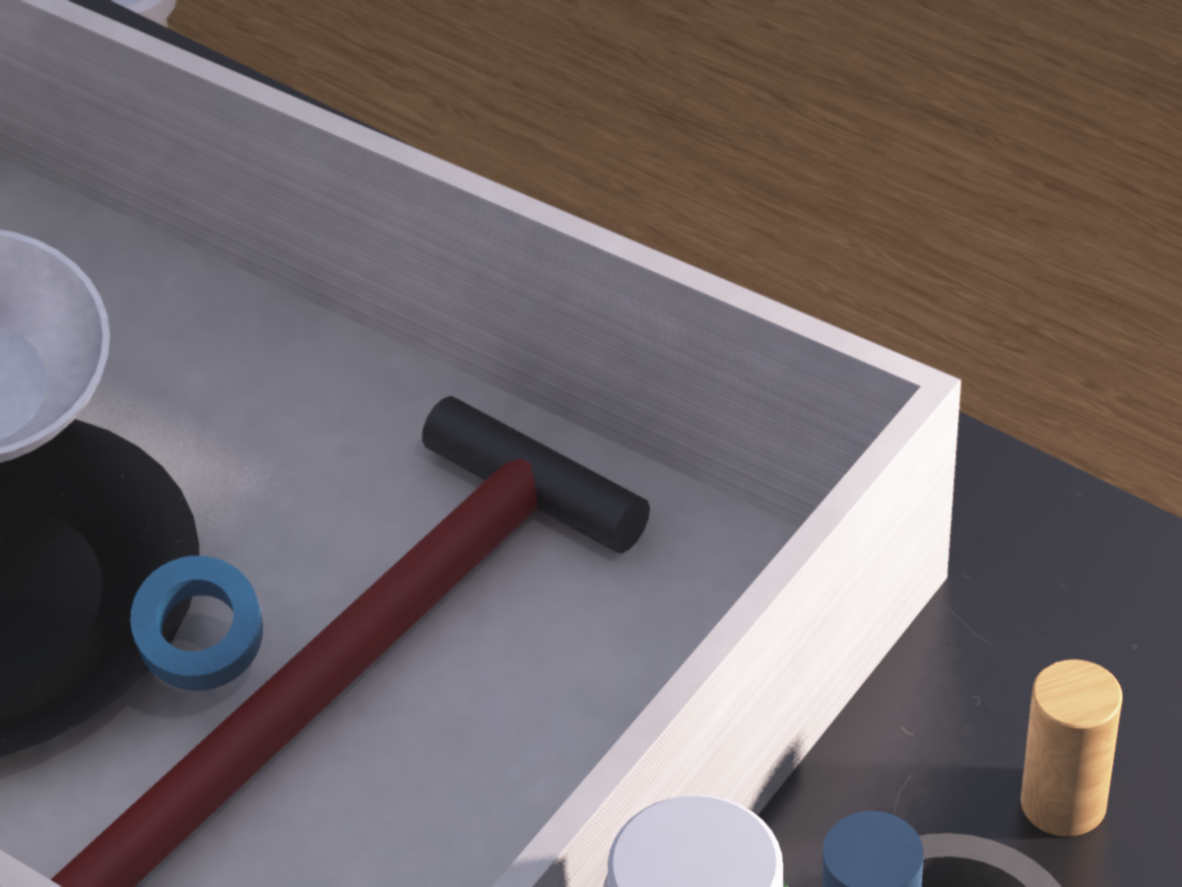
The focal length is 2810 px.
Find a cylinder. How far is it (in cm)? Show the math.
Location: (1070, 747)
Opposite edges: (1026, 743), (1113, 752)
Size in pixels = √((1113 - 1026)² + (752 - 743)²) = 87 px
Real size ≈ 3.4 cm
Depth = focal length · real size / size in pixels = 2810 · 3.4 / 87 = 109.8 cm
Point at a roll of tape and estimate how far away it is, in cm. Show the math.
Location: (183, 586)
Opposite edges: (176, 560), (218, 686)
Size in pixels = √((218 - 176)² + (686 - 560)²) = 133 px
Real size ≈ 5.6 cm
Depth = focal length · real size / size in pixels = 2810 · 5.6 / 133 = 118.3 cm
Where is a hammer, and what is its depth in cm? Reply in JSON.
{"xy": [365, 629], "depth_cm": 118.2}
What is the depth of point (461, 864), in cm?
112.3
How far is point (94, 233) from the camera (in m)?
1.41
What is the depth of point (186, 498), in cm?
127.3
